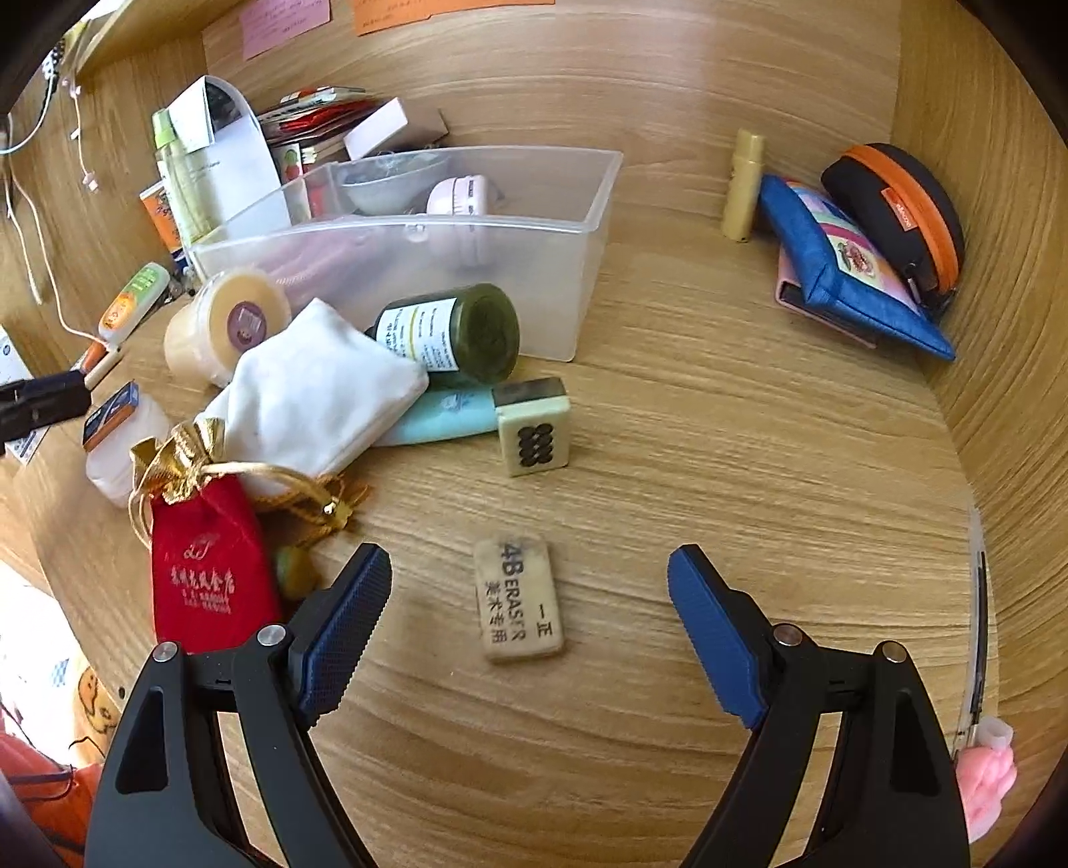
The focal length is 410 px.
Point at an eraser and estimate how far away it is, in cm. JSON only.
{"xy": [520, 622], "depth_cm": 11.2}
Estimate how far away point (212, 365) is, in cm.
16.1
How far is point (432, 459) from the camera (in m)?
0.16
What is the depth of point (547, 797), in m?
0.09
